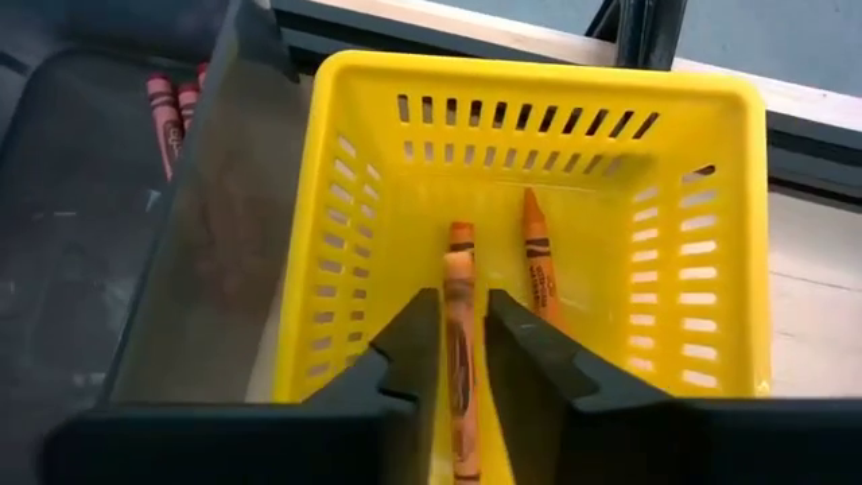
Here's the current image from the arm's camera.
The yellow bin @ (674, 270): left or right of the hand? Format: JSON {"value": "right"}
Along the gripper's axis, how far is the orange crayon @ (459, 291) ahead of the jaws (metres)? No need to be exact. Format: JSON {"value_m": 0.02}
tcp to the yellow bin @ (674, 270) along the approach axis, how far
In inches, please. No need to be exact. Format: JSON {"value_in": 1}
